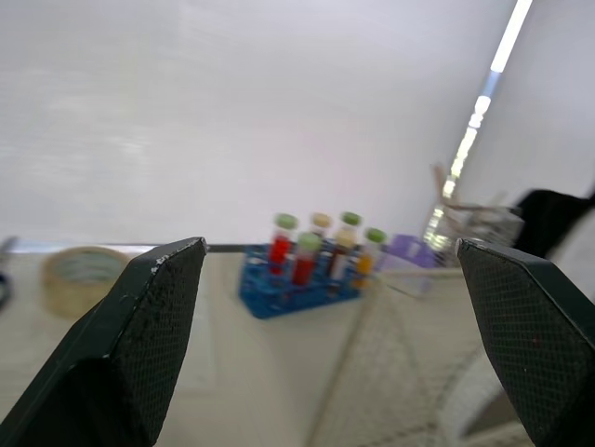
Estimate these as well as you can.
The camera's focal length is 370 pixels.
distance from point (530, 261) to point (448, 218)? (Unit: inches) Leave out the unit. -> 26.3
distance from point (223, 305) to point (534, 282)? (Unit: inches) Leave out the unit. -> 18.7
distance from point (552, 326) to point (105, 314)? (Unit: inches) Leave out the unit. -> 3.1
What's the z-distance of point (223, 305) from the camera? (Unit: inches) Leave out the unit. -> 20.1
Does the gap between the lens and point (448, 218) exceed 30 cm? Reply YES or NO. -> YES.
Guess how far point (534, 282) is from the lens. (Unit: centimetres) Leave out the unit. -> 7.1
